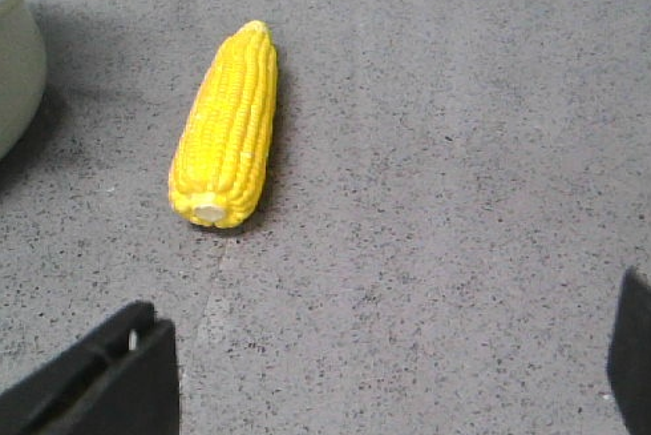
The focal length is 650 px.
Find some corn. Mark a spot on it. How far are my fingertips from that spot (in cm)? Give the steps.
Where the fingertips would meet: pixel (394, 343), depth ≈ 11.7 cm
Corn: pixel (217, 173), depth ≈ 34.8 cm
Forward = object depth - fingertip depth = 34.8 - 11.7 = 23.1 cm
Right of the fingertips ≈ -8.8 cm
Down from the fingertips ≈ -2.7 cm
Distance = sqrt(forward^2 + right^2 + down^2) = sqrt(23.1^2 + (-8.8)^2 + (-2.7)^2) = 24.9 cm
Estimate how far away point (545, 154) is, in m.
0.42
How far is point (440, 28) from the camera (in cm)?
52.7
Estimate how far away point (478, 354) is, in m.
0.32
